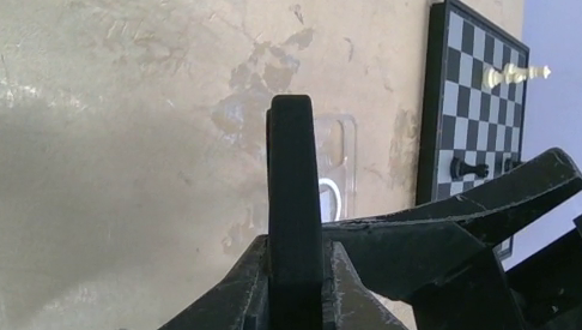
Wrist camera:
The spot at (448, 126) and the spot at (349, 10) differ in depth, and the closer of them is the spot at (349, 10).
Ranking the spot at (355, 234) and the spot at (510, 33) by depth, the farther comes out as the spot at (510, 33).
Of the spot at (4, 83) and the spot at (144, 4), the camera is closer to the spot at (4, 83).
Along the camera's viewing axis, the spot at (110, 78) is 26.5 cm out.
